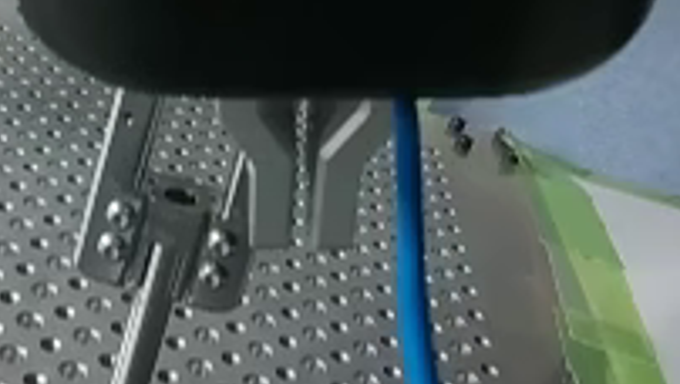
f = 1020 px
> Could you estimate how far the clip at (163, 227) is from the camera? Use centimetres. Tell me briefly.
From where the picture was taken, the clip at (163, 227) is about 18.3 centimetres away.
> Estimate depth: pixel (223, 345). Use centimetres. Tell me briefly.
The z-distance from the camera to pixel (223, 345) is 36.2 centimetres.
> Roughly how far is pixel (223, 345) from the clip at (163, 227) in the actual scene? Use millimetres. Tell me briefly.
The 3D distance between pixel (223, 345) and the clip at (163, 227) comes to 185 millimetres.
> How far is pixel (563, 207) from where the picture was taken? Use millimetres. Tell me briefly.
The z-distance from the camera to pixel (563, 207) is 587 millimetres.
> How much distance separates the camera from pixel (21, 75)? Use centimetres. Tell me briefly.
From the lens, pixel (21, 75) is about 51.7 centimetres away.
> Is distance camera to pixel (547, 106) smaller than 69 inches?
Yep
